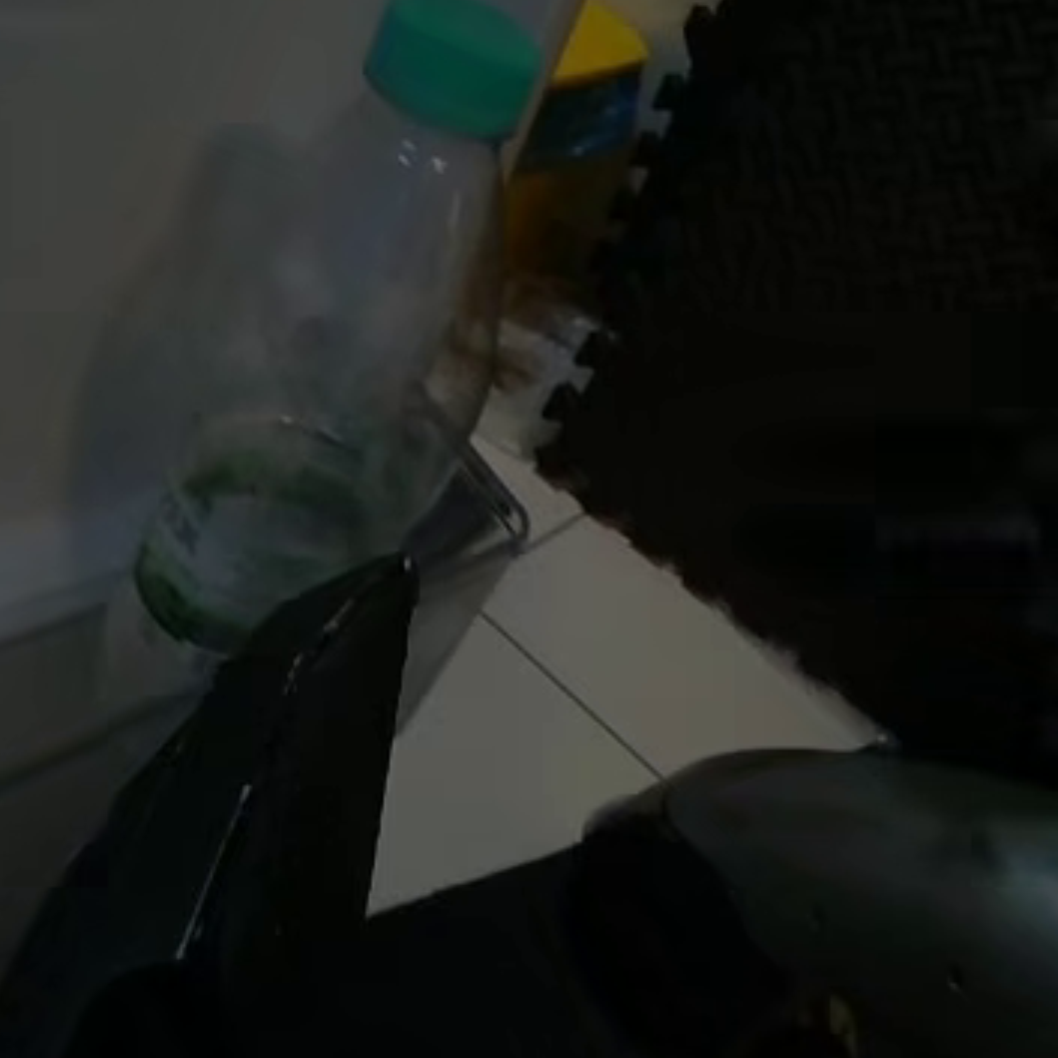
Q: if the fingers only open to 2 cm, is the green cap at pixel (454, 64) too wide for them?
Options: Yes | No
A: Yes
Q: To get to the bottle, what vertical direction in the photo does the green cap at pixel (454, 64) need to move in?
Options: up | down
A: down
